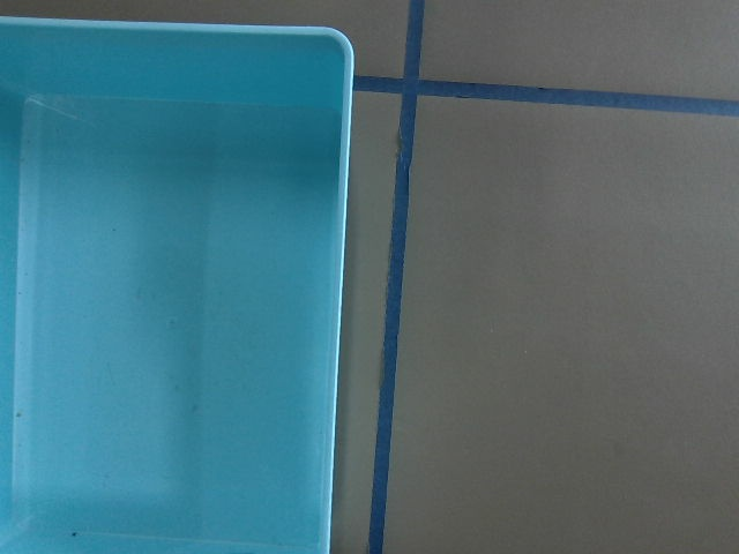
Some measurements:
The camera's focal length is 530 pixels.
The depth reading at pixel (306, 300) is 37 cm.
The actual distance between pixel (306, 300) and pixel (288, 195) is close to 7 cm.
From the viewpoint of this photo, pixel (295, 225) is 37 cm away.
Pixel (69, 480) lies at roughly 37 cm from the camera.
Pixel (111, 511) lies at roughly 37 cm from the camera.
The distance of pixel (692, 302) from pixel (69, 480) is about 45 cm.
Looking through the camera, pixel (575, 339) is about 37 cm away.
